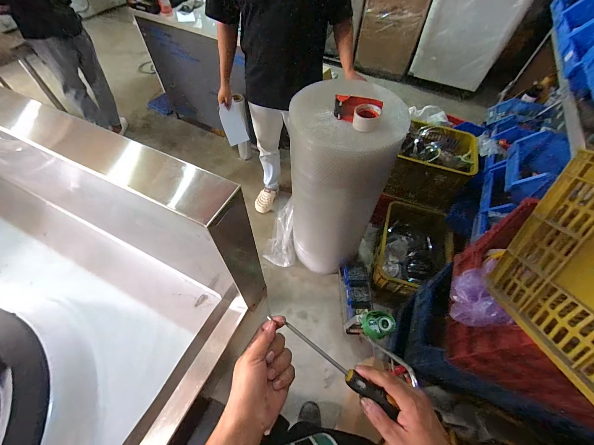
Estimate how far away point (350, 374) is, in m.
0.361
